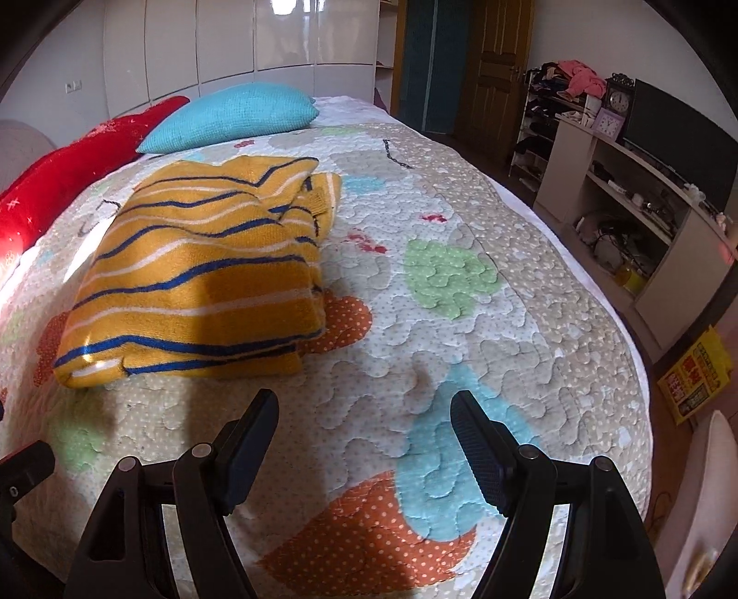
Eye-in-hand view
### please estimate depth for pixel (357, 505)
11 centimetres

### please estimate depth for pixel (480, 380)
16 centimetres

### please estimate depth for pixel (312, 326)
13 centimetres

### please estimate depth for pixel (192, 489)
5 centimetres

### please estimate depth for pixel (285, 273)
12 centimetres

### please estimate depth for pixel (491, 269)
23 centimetres

